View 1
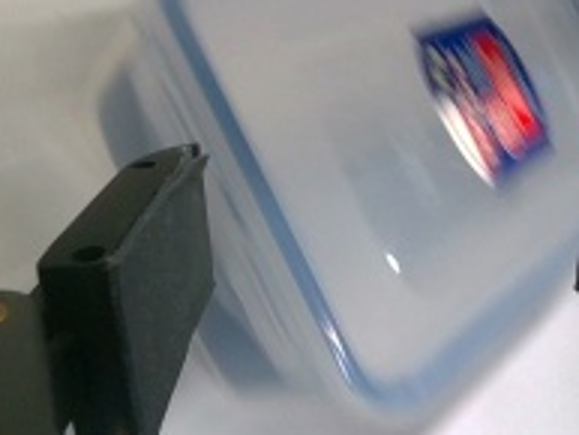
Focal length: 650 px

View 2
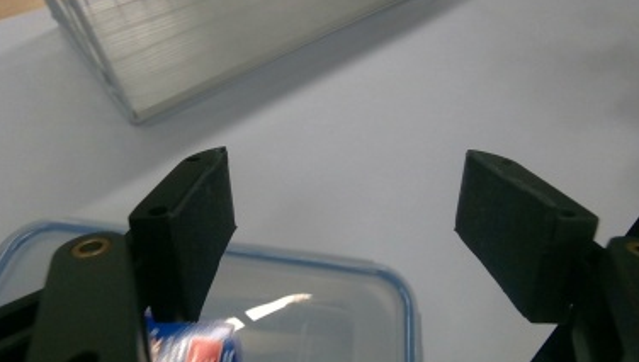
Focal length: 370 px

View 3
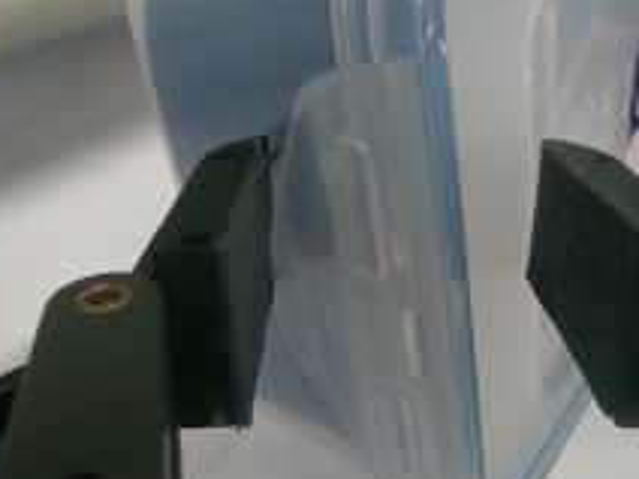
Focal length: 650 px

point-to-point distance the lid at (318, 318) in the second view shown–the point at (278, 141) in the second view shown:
5.5 inches
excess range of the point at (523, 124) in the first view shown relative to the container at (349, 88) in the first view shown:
1.4 inches
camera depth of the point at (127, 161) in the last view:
8.5 inches
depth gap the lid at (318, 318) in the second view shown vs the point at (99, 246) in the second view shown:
5.9 inches
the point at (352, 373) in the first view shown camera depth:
5.6 inches
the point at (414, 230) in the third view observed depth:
3.8 inches
